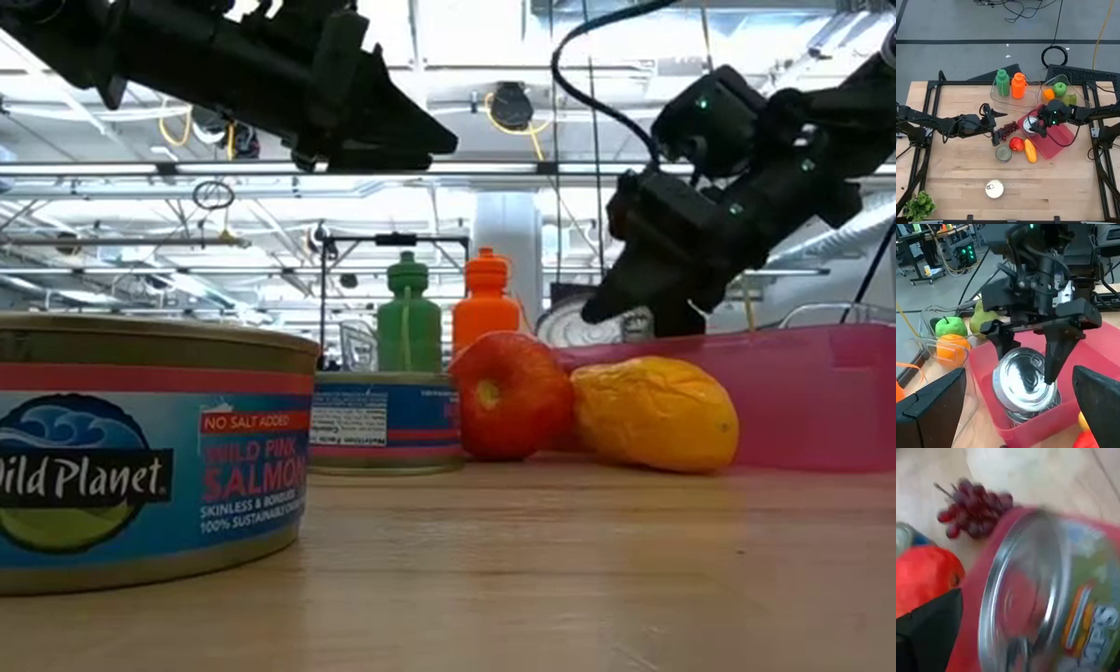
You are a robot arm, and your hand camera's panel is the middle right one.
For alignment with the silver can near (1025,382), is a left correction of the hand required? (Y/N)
N.

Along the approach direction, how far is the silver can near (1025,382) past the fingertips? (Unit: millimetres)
130 millimetres or so.

